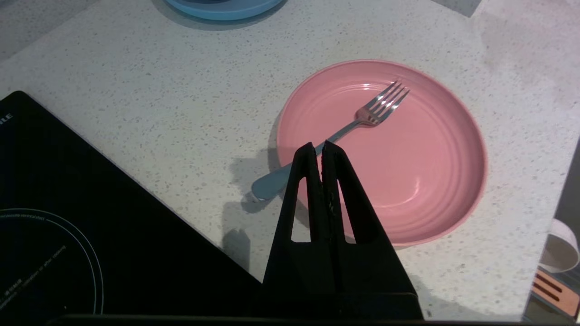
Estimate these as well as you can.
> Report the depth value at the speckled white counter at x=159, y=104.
29.7 cm
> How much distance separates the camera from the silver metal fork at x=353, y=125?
28.8 cm
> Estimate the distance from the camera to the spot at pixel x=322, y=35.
34.0 cm
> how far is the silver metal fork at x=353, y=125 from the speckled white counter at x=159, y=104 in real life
19.5 cm
